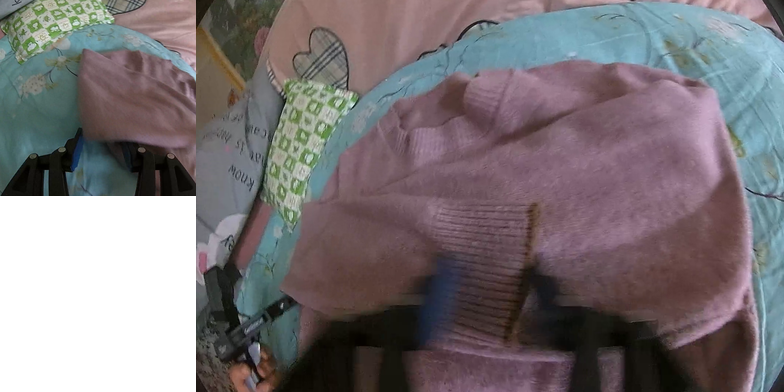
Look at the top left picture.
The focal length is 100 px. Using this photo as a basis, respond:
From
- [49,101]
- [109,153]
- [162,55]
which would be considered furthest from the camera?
[162,55]

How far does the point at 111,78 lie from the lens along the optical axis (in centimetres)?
16.8

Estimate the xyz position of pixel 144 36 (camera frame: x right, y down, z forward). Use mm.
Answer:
(177, -241, 310)

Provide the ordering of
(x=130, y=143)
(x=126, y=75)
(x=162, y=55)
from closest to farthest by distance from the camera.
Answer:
(x=130, y=143) < (x=126, y=75) < (x=162, y=55)

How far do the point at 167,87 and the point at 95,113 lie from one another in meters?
0.16

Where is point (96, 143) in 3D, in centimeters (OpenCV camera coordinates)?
(-0.2, 5.7, 11.8)

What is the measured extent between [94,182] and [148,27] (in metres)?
0.48

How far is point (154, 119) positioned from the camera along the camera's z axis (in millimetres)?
128

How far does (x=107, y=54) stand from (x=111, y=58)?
0.02 meters

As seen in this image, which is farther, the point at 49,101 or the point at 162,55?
the point at 162,55

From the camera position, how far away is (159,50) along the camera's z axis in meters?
0.29

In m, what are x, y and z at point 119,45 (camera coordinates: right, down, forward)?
(0.056, -0.143, 0.246)

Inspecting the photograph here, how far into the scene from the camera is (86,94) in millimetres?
140

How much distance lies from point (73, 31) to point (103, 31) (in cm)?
8.8

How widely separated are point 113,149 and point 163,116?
9.3 cm

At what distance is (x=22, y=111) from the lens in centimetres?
11.7

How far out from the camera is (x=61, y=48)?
21.4 centimetres

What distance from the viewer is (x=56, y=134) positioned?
0.371 ft

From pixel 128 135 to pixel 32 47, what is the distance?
268mm

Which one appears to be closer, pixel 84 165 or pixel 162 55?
pixel 84 165

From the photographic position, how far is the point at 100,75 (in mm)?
167

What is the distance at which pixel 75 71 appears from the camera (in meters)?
0.18

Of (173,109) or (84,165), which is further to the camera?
(173,109)
